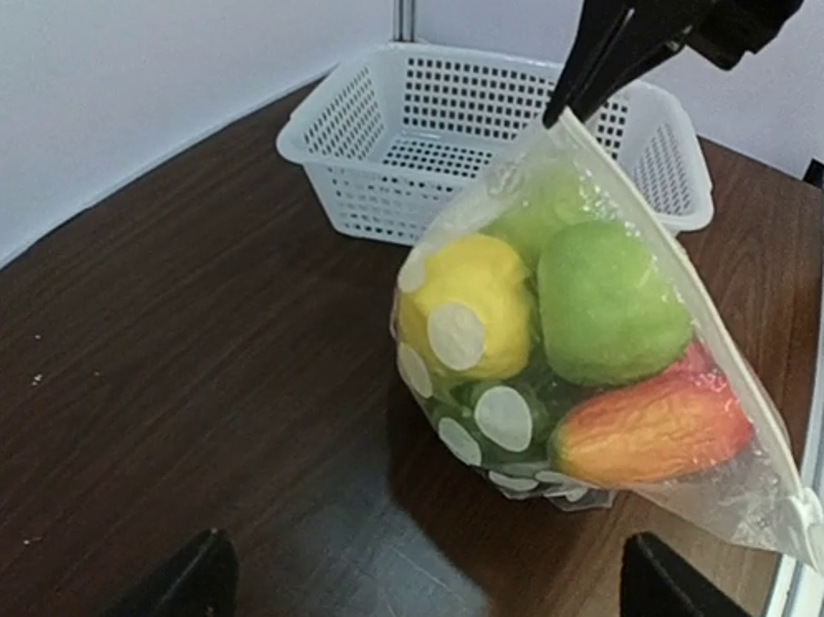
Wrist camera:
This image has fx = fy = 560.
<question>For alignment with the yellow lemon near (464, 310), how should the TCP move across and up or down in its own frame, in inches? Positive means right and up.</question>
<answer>0.6, -0.8</answer>
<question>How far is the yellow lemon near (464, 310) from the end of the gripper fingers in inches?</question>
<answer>5.8</answer>
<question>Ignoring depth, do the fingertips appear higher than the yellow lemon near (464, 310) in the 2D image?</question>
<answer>no</answer>
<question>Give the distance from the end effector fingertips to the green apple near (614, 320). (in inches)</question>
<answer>5.1</answer>
